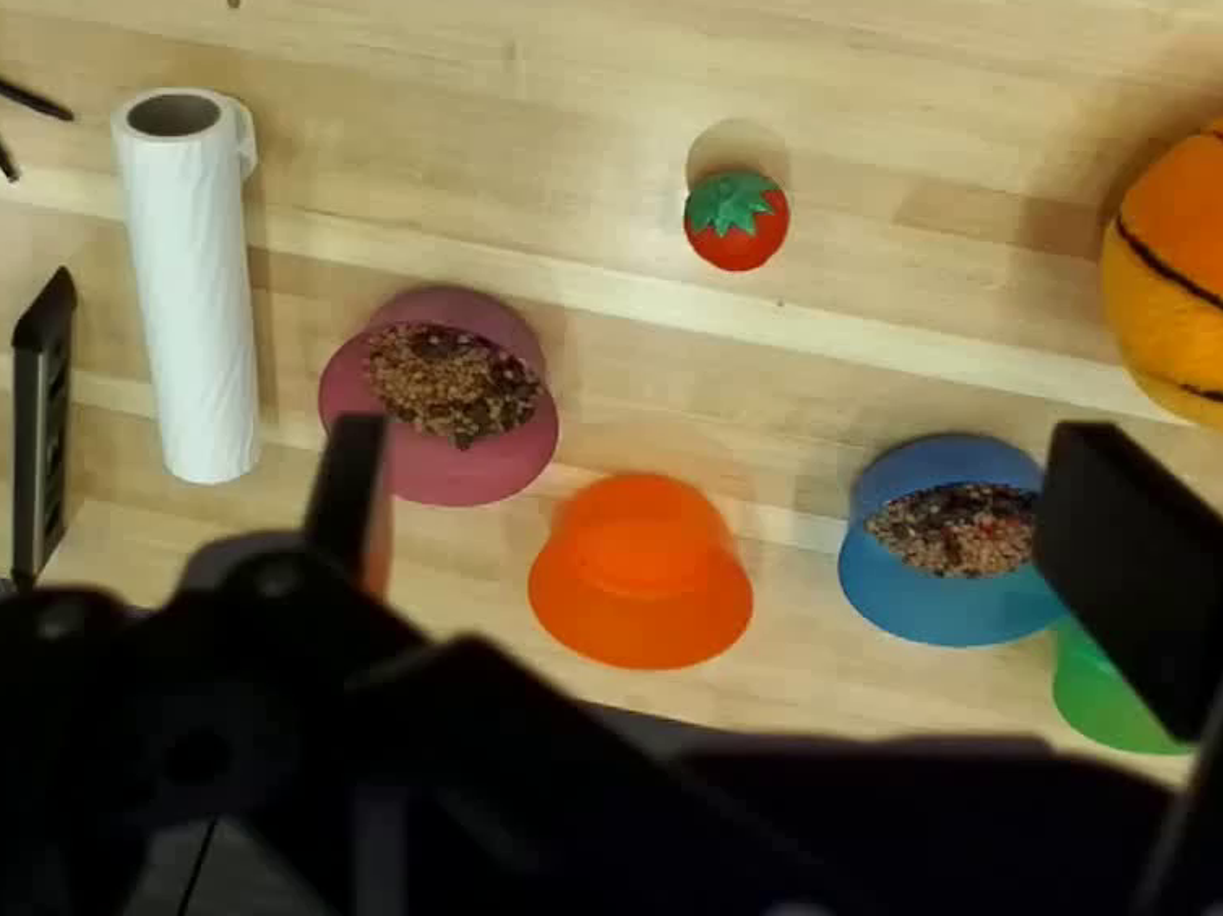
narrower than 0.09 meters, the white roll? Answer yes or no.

yes

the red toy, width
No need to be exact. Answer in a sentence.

The physical width of the red toy comes out to 0.04 meters.

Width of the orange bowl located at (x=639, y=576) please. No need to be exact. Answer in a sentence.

Edge to edge, the orange bowl located at (x=639, y=576) spans 0.12 meters.

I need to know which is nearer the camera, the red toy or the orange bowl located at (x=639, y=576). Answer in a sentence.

In the depth comparison of the red toy and the orange bowl located at (x=639, y=576), the closer one is the red toy.

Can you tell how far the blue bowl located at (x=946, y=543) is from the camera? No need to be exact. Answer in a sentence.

The distance from the camera to the blue bowl located at (x=946, y=543) comes out to 0.62 meters.

